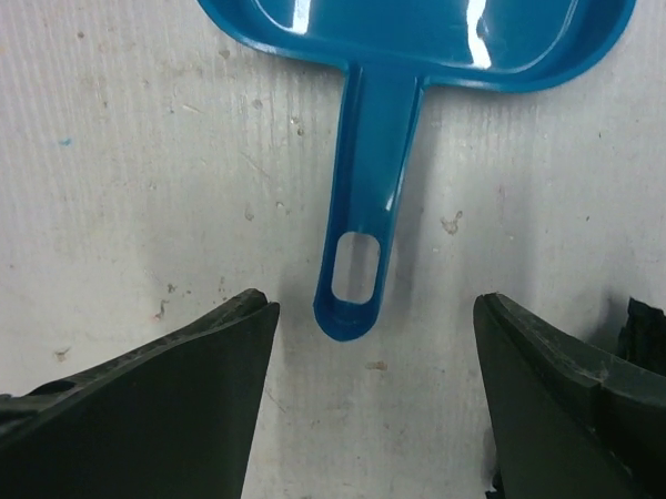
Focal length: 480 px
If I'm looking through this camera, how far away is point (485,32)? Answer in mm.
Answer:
~139 millimeters
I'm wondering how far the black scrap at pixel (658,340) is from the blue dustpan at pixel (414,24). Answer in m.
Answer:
~0.120 meters
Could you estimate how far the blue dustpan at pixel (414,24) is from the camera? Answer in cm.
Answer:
~14.1 centimeters
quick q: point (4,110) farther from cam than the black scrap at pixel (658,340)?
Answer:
yes
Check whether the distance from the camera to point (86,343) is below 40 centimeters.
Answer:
yes
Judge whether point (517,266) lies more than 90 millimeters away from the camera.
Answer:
yes
